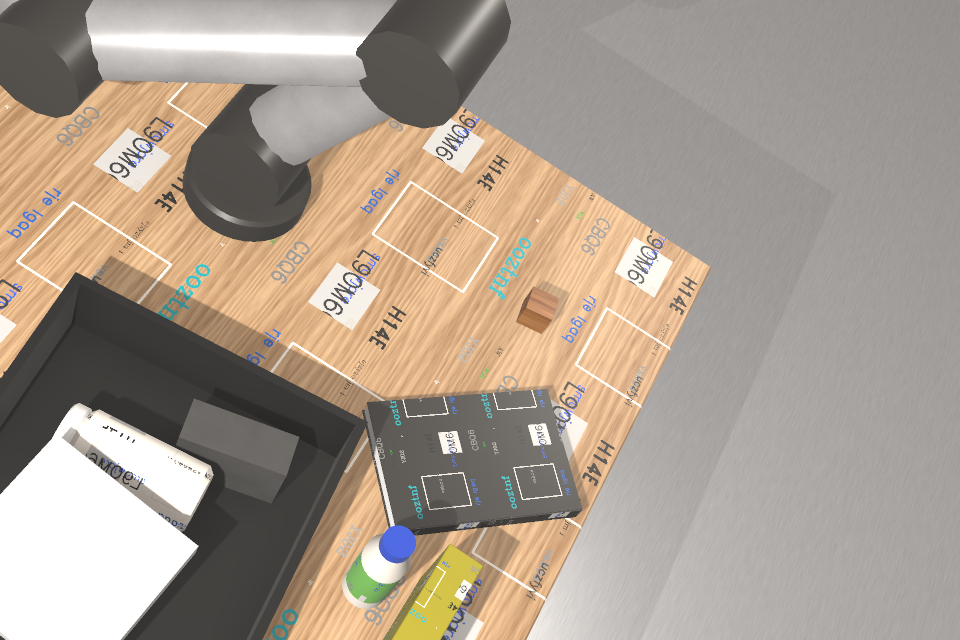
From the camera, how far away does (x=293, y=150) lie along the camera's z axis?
1345 mm

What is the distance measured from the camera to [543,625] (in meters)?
2.195

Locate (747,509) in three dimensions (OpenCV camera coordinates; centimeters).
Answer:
(46.4, 32.9, 243.9)

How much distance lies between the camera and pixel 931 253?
2.927 meters

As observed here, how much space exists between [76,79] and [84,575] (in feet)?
1.369

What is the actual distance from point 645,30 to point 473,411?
174.4 centimetres

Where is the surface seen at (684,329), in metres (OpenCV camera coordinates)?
(0.377, 0.018, 2.595)

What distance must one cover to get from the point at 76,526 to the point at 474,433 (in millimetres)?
415

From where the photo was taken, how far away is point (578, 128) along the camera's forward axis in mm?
2763

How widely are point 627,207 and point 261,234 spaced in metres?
1.364

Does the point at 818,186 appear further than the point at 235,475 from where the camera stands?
Yes

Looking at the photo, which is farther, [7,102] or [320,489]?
[7,102]

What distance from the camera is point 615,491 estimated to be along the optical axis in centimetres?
236.5

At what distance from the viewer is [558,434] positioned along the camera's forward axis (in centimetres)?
144.0

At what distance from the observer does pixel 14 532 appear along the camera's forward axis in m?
1.143

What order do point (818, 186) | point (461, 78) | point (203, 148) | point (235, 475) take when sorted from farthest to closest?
point (818, 186) > point (203, 148) > point (235, 475) > point (461, 78)

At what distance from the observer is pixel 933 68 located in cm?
324.5
